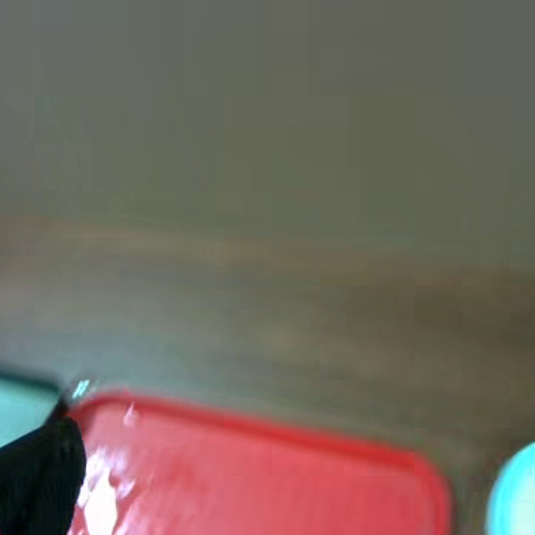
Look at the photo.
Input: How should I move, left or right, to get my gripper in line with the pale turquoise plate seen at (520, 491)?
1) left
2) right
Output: 2)
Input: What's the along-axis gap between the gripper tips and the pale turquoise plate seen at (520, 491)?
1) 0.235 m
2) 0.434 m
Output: 1)
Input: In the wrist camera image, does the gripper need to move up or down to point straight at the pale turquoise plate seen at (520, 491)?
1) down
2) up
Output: 1)
